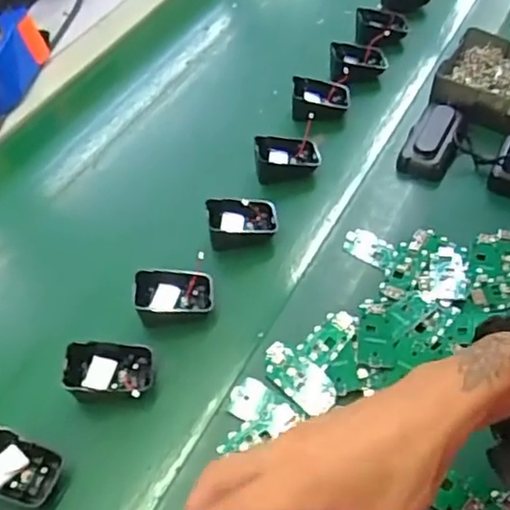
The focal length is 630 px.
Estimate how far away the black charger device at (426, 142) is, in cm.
69.5
